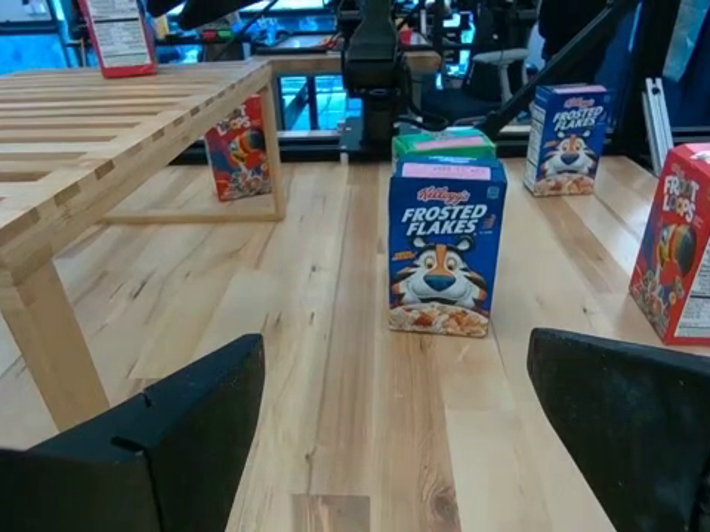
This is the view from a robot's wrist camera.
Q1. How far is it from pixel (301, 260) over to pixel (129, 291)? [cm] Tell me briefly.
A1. Approximately 16.4 cm.

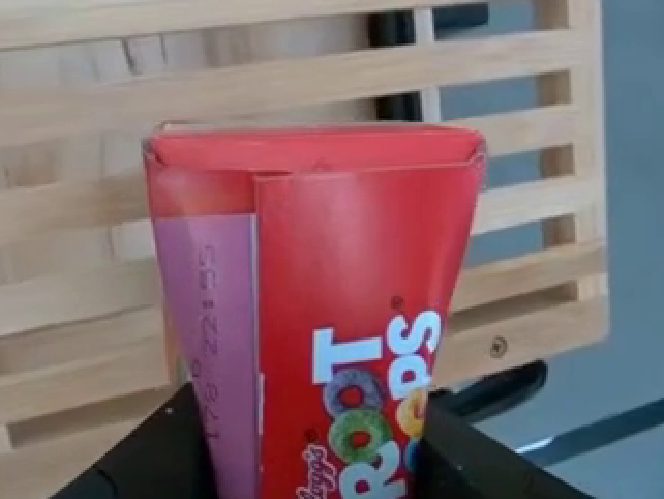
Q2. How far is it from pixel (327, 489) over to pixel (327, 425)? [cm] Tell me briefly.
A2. Approximately 0.9 cm.

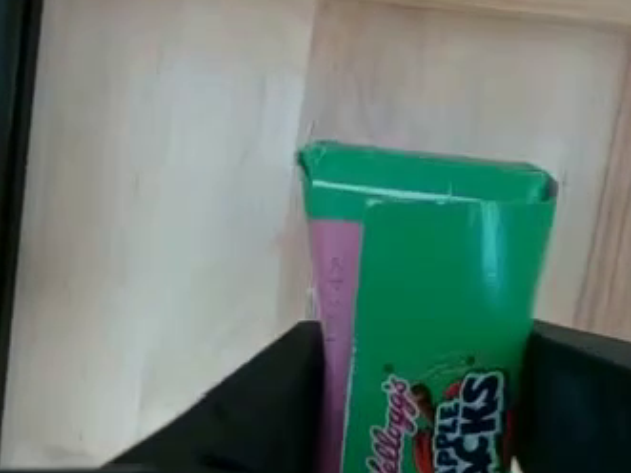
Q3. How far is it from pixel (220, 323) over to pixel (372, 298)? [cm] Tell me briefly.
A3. Approximately 16.2 cm.

